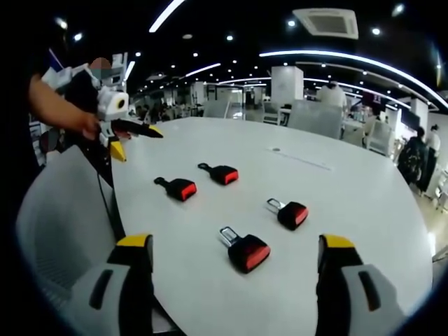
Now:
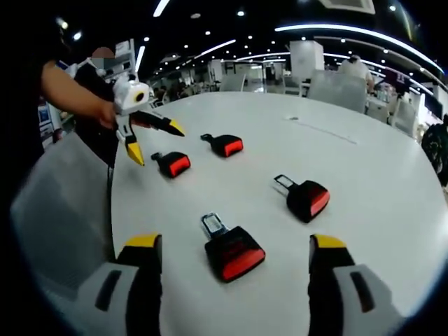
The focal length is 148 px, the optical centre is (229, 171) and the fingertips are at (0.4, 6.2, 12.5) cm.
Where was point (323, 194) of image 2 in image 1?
[303, 210]
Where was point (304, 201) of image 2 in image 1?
[291, 216]
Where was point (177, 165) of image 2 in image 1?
[186, 191]
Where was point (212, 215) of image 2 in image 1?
[227, 228]
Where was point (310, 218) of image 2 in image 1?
[295, 227]
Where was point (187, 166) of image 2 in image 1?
[194, 191]
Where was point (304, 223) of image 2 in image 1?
[291, 230]
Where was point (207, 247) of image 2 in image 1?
[229, 250]
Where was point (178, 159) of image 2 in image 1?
[187, 186]
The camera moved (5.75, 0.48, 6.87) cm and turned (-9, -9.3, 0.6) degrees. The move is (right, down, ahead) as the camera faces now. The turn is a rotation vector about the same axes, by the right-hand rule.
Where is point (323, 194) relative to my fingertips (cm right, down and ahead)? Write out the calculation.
Same point in image 1: (303, 210)
Lens distortion: too large to triangulate
Depth by eye: about 15.8 cm
Right of the camera: about 12.0 cm
Down from the camera: about 3.0 cm
From the fingertips = (right, down, depth) - fingertips = (12.0, 3.0, 15.8) - (0.4, 6.2, 12.5) = (11.6, -3.2, 3.3) cm
Is that point where the fingertips would close? no
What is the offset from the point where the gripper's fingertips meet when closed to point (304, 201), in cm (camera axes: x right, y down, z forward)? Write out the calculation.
Same point in image 1: (291, 216)
Lens distortion: too large to triangulate
Depth by eye: about 15.7 cm
Right of the camera: about 9.0 cm
Down from the camera: about 3.7 cm
From the fingertips = (right, down, depth) - fingertips = (9.0, 3.7, 15.7) - (0.4, 6.2, 12.5) = (8.6, -2.5, 3.2) cm
Is that point where the fingertips would close? no
